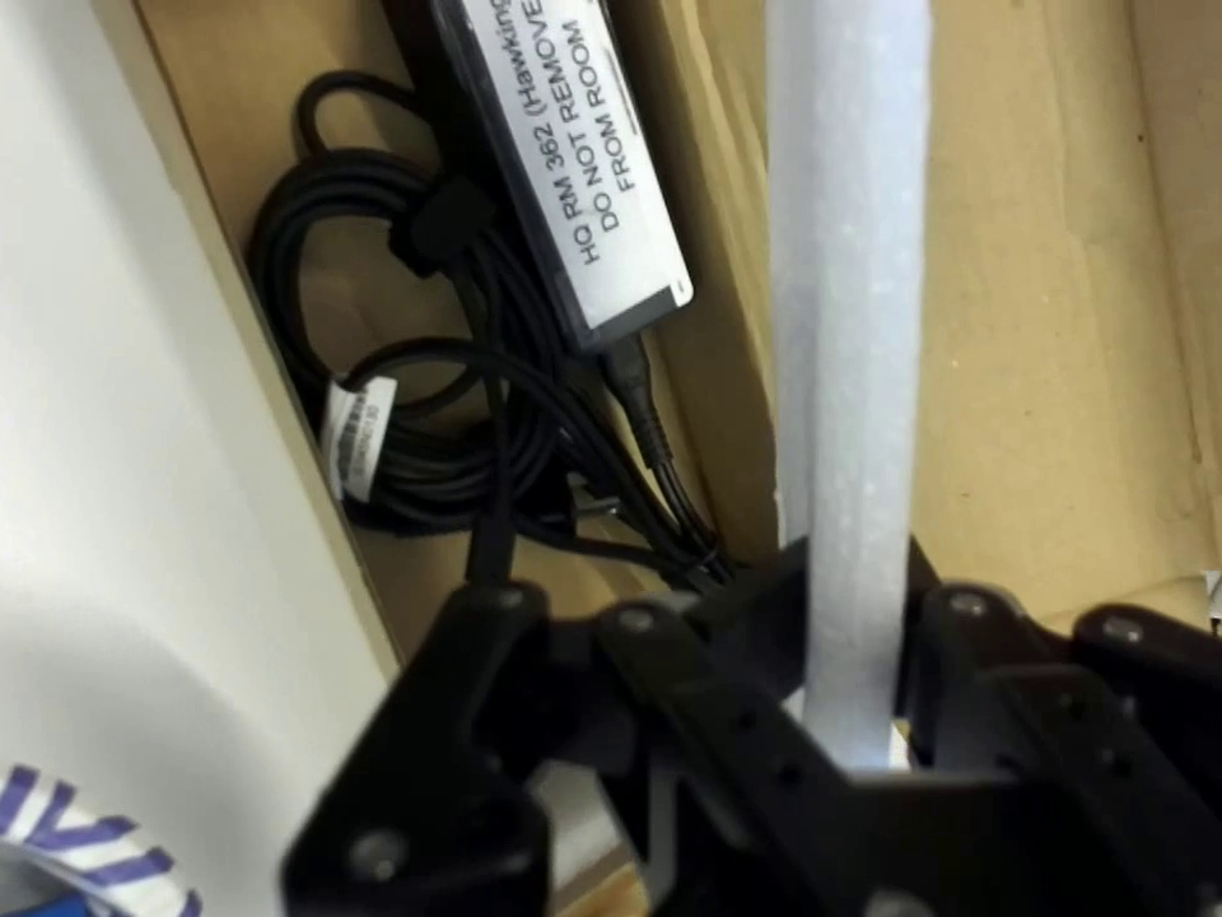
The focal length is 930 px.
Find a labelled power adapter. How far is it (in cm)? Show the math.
Position in the image: (589, 166)
Endpoints: (504, 178), (642, 129)
Size in the image = sqrt((642 - 504)**2 + (178 - 129)**2) = 146 px
Actual size ~ 3.8 cm
Depth = focal length * actual size / size in the image = 930 * 3.8 / 146 = 24.2 cm
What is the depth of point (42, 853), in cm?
18.5
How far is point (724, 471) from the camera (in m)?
0.274
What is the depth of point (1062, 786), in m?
0.087
